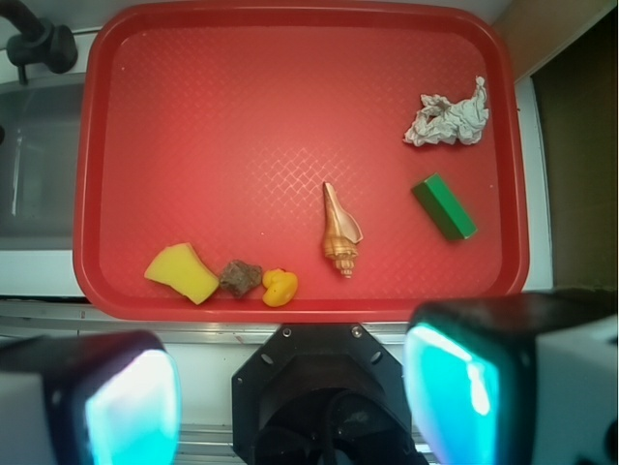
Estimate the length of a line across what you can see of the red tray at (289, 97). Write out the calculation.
Real span ≈ 39.8 cm
Edges: (79, 161), (521, 161)
Span in pixels = 521 − 79 = 442 px
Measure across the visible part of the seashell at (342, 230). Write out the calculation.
Real span ≈ 3.0 cm
Edges: (325, 230), (360, 230)
Span in pixels = 360 − 325 = 35 px
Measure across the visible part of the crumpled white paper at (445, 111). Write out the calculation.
Real span ≈ 5.9 cm
Edges: (417, 112), (488, 110)
Span in pixels = √((488 − 417)² + (112 − 110)²) = 71 px
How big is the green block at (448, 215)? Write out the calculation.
Real span ≈ 5.9 cm
Edges: (423, 180), (465, 238)
Span in pixels = √((465 − 423)² + (238 − 180)²) = 72 px
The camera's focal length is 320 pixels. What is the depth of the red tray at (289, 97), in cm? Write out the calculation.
Distance = focal length × real span ÷ span in pixels = 320 × 39.8 ÷ 442 = 28.8 cm
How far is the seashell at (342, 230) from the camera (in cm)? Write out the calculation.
Distance = focal length × real span ÷ span in pixels = 320 × 3.0 ÷ 35 = 27.4 cm
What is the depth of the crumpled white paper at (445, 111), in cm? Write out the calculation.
Distance = focal length × real span ÷ span in pixels = 320 × 5.9 ÷ 71 = 26.6 cm
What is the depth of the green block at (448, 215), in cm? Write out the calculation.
Distance = focal length × real span ÷ span in pixels = 320 × 5.9 ÷ 72 = 26.2 cm
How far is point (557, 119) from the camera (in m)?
0.280
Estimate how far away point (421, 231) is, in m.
0.287
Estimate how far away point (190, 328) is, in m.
0.281
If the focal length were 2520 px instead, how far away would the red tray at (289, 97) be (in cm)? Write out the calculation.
Distance = focal length × real span ÷ span in pixels = 2520 × 39.8 ÷ 442 = 226.9 cm
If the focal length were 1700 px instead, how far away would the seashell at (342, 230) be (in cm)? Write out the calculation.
Distance = focal length × real span ÷ span in pixels = 1700 × 3.0 ÷ 35 = 145.7 cm
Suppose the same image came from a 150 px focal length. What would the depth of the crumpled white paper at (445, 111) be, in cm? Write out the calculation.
Distance = focal length × real span ÷ span in pixels = 150 × 5.9 ÷ 71 = 12.5 cm
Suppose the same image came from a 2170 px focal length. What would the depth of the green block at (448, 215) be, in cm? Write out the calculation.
Distance = focal length × real span ÷ span in pixels = 2170 × 5.9 ÷ 72 = 177.8 cm
